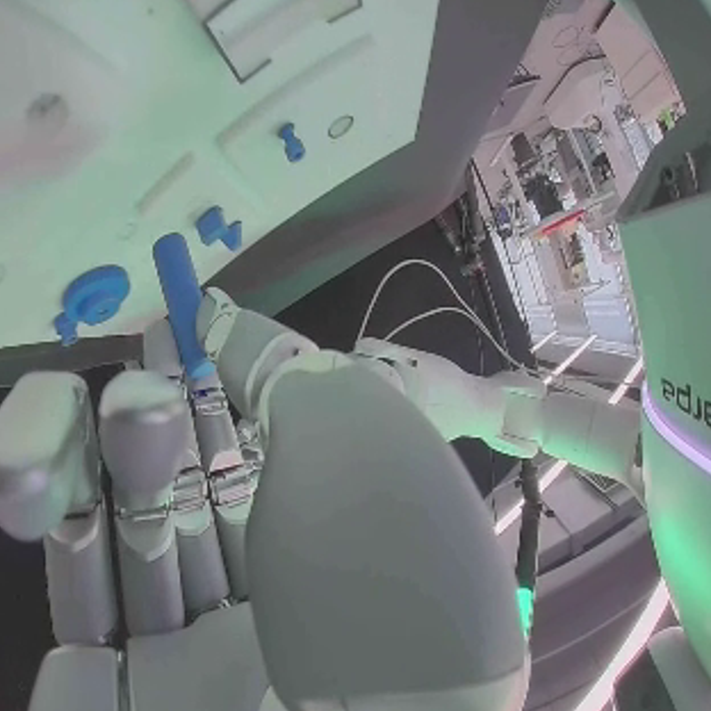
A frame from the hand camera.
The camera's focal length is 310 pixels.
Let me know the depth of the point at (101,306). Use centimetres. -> 20 centimetres.
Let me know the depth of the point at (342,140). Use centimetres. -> 25 centimetres.
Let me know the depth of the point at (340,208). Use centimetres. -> 39 centimetres.
